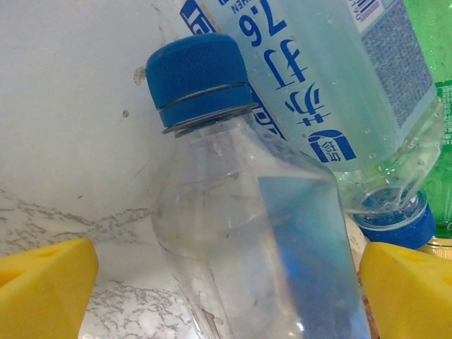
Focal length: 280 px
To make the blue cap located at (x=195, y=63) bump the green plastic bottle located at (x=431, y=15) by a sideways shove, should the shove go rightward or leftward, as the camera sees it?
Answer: Rightward
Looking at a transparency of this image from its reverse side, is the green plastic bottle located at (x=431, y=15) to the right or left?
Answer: Left
